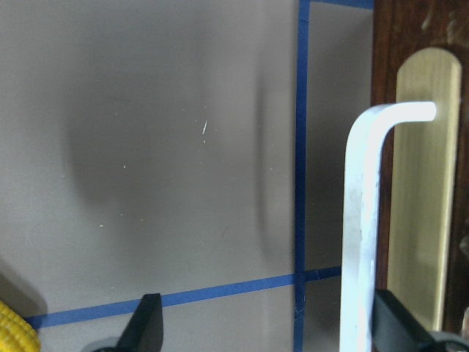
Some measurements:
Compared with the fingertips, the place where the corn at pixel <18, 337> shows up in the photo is lower.
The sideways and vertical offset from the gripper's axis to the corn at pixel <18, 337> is 0.145 m to the left and 0.045 m down.
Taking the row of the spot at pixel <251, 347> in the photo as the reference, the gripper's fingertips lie above it.
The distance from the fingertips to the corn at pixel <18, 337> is 0.157 m.
